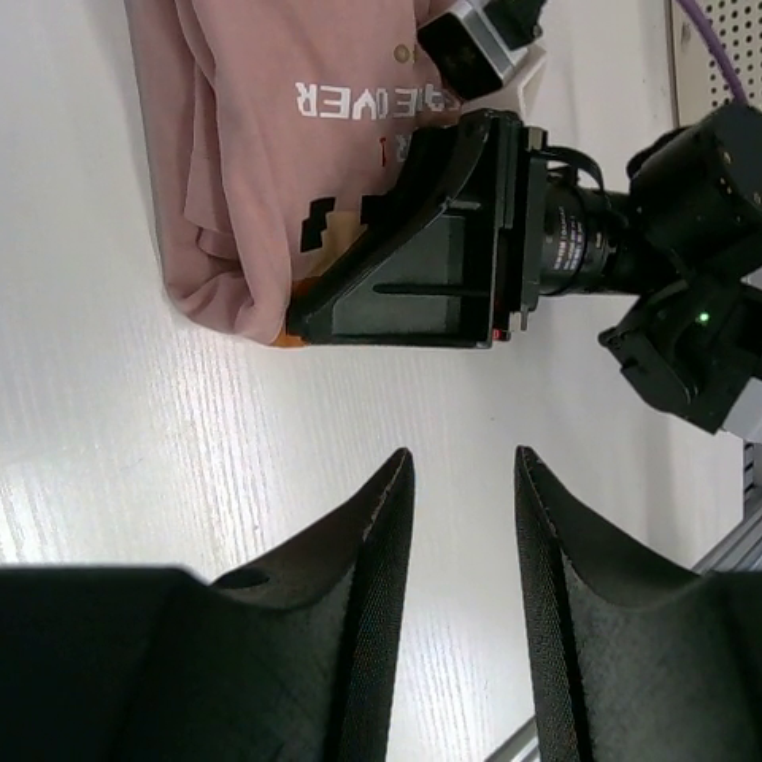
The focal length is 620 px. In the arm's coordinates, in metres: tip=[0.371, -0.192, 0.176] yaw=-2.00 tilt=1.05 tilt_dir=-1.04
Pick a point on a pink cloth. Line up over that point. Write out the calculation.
Pink cloth: pixel (284, 103)
Spot straight below the gripper: (199, 401)
Offset right in the image ~ 0.025 m
Offset up in the image ~ 0.119 m
Image right, in the arm's axes = (cos(yaw), sin(yaw)) = (cos(-2.00), sin(-2.00)) = (-0.416, -0.909)
Image up, in the arm's axes = (-sin(yaw), cos(yaw)) = (0.909, -0.416)
Move = offset right * image right + offset up * image up = 0.025 * (-0.416, -0.909) + 0.119 * (0.909, -0.416) = (0.098, -0.072) m
Goal = tip + move = (0.371, -0.192) + (0.098, -0.072) = (0.469, -0.264) m
Length of the move = sqrt(0.098**2 + (-0.072)**2) = 0.122 m
Already lined up (within 0.02 m)? 0.122 >= 0.02, so no
